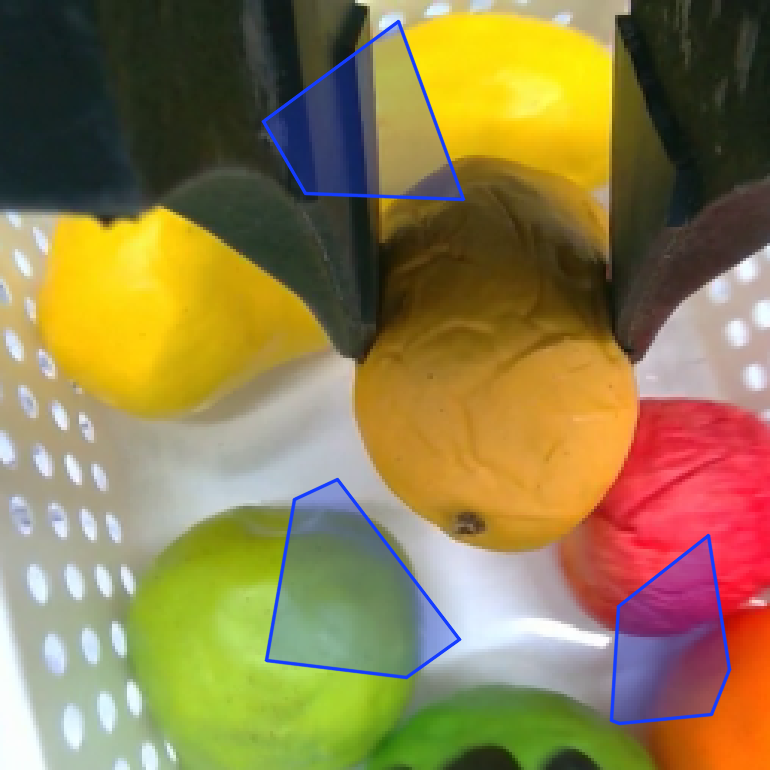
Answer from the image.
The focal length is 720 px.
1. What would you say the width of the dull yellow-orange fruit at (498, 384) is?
4.7 centimeters.
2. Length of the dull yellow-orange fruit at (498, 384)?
7.4 centimeters.
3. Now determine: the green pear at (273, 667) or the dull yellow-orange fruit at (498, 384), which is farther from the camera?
The green pear.
